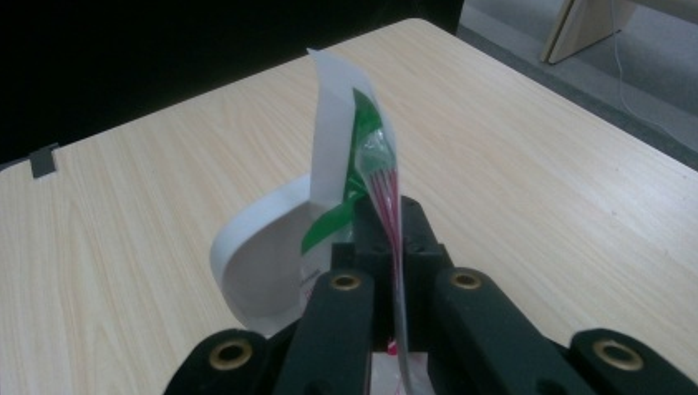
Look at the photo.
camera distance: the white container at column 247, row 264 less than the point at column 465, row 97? Yes.
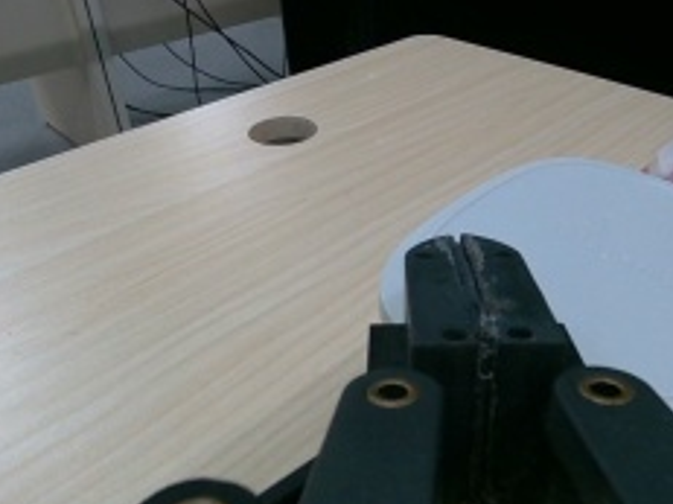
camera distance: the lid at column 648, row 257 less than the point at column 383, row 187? Yes.
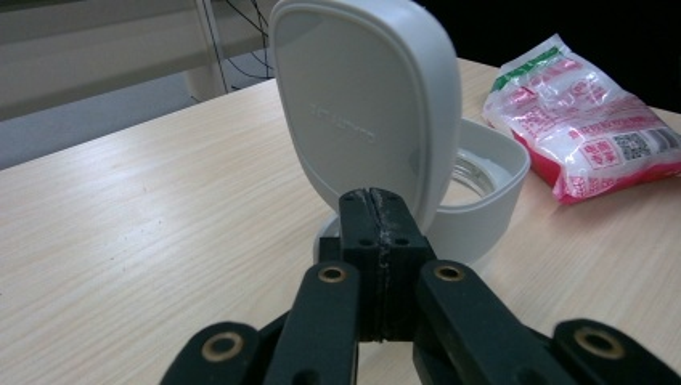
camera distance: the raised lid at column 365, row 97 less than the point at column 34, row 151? Yes.
